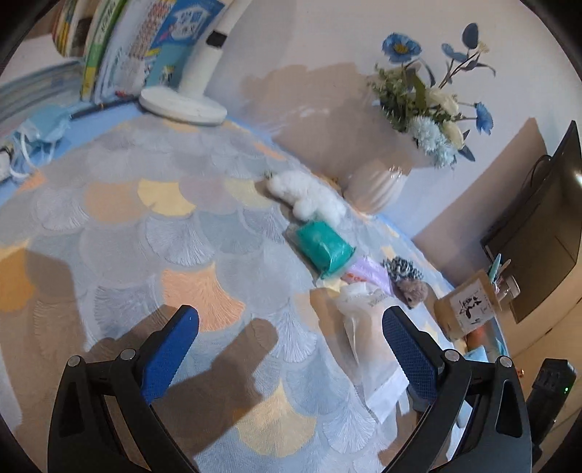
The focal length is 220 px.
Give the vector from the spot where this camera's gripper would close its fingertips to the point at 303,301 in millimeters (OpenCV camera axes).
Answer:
(13, 13, 50)

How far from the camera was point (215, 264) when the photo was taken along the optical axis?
0.15m

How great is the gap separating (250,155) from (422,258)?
462mm

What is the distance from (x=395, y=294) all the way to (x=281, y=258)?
185 millimetres

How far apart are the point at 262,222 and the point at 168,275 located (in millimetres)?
108

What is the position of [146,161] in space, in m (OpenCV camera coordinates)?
(-0.134, -0.076, 0.169)

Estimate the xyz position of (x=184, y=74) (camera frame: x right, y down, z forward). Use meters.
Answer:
(-0.180, -0.289, 0.272)

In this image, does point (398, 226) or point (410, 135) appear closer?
point (410, 135)

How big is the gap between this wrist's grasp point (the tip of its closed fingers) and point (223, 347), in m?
0.05

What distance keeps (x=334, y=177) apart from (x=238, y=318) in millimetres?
386

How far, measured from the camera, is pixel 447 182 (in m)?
0.42

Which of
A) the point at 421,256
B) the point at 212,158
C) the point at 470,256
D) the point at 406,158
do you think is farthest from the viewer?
the point at 470,256

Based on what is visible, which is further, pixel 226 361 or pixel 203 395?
pixel 226 361

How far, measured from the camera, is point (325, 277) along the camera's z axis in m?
0.21

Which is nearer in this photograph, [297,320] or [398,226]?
[297,320]

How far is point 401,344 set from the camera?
0.08 m

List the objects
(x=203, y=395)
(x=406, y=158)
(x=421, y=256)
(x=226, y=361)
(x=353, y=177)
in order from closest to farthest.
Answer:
(x=203, y=395) → (x=226, y=361) → (x=406, y=158) → (x=353, y=177) → (x=421, y=256)

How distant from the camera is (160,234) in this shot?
0.14 meters

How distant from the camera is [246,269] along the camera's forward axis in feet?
0.55

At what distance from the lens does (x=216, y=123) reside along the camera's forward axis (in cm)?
29.3

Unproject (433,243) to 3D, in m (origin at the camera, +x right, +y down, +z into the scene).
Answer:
(0.410, 0.002, 0.540)

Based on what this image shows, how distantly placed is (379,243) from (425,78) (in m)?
0.32

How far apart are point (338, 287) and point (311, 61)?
380 millimetres

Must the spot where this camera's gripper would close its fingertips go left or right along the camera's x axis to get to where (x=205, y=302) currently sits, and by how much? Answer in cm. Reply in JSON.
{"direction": "left", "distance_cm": 5.2}

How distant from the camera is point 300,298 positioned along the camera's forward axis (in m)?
0.18

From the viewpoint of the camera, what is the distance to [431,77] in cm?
24.9

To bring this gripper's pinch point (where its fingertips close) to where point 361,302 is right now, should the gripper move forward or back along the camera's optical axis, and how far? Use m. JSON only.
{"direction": "forward", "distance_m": 0.036}
